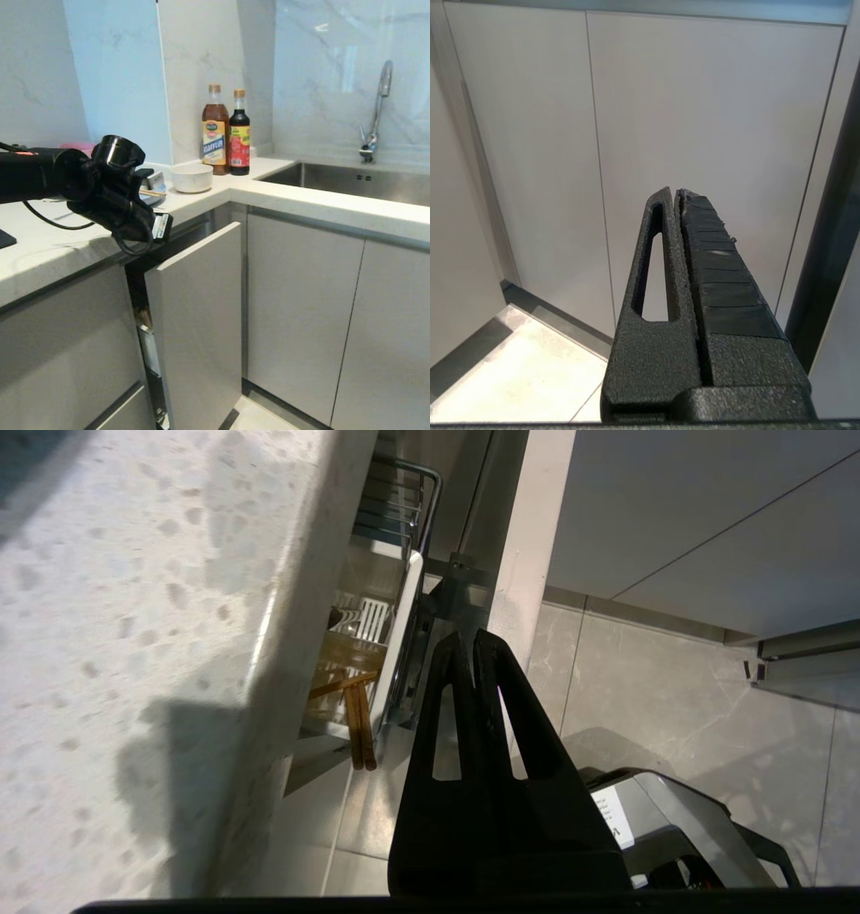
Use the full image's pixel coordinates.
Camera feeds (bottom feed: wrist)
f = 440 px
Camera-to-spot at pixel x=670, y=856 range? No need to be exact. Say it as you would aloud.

Sixty-eight centimetres

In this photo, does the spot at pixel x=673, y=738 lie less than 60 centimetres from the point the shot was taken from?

Nope

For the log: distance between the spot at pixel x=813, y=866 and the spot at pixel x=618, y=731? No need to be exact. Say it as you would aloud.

Fifty-two centimetres

